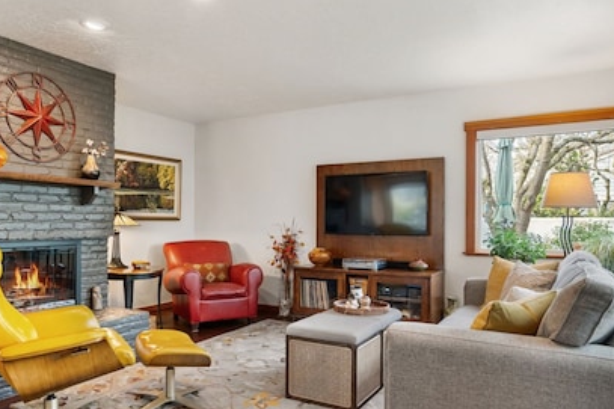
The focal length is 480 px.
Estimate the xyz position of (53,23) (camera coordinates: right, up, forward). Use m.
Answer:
(-1.72, 1.22, 3.21)

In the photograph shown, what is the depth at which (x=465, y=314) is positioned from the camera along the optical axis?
3.59m

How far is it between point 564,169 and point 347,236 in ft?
7.32

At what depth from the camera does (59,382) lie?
232 centimetres

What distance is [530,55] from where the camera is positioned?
160 inches

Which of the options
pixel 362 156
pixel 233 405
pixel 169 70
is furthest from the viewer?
pixel 362 156

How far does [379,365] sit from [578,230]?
2.56 meters

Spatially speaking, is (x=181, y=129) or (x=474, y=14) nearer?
(x=474, y=14)

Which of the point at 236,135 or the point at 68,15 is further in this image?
the point at 236,135

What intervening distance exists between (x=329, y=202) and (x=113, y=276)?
2.50m

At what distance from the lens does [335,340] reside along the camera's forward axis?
9.38 feet

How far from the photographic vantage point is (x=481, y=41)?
147 inches

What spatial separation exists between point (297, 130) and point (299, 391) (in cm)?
360

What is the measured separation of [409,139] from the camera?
17.5 feet

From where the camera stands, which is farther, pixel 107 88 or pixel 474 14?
pixel 107 88

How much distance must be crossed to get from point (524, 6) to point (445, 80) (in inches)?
64.4

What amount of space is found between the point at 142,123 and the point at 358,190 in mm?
2713

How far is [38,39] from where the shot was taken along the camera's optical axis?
3.51 metres

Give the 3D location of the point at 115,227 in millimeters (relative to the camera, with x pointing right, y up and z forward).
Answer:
(-2076, -247, 5086)

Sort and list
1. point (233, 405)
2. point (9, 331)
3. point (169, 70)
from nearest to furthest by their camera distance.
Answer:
1. point (9, 331)
2. point (233, 405)
3. point (169, 70)

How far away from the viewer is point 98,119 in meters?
4.19

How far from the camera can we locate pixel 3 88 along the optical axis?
11.3ft

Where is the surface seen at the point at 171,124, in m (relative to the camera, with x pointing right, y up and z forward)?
(-1.78, 1.03, 6.23)
